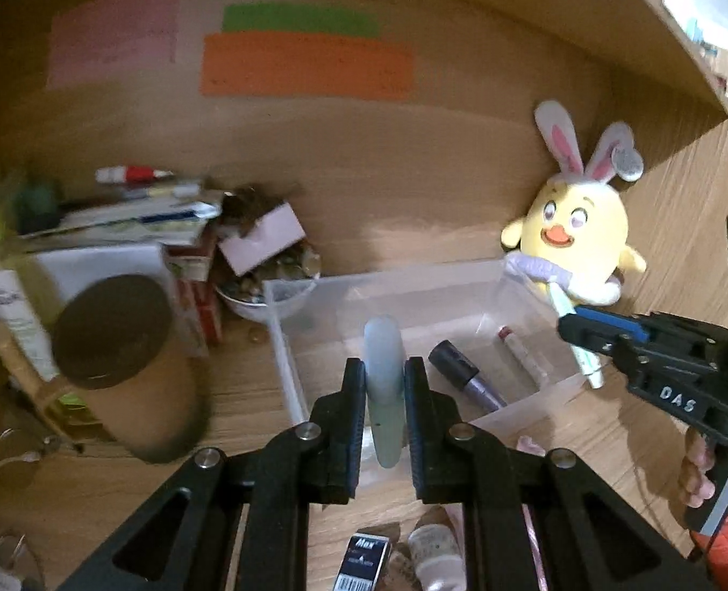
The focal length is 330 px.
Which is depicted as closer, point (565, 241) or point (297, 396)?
point (297, 396)

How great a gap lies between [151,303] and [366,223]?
268 millimetres

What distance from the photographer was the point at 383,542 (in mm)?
167

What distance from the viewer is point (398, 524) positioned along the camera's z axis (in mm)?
191

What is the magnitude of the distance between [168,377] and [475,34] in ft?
1.384

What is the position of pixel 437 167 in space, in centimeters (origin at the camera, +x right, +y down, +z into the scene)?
(8.6, -15.2, 36.5)

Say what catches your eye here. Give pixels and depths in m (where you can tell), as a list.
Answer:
- clear plastic bin (294, 289)
- yellow plush chick (575, 226): 0.336 m
- purple-capped tube (464, 376): 0.279 m

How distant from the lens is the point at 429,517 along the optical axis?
196 mm

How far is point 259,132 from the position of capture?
281 millimetres

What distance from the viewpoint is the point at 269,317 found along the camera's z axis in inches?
9.06

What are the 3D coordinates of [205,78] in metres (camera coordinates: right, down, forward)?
(-0.149, -0.195, 0.228)

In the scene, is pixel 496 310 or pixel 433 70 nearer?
pixel 433 70

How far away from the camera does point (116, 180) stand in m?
0.238

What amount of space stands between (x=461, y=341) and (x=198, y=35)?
40.6 centimetres

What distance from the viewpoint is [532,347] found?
0.319m

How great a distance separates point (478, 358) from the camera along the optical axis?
0.326 m

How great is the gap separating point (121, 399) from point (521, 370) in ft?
1.145

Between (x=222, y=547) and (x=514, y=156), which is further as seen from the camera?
(x=514, y=156)
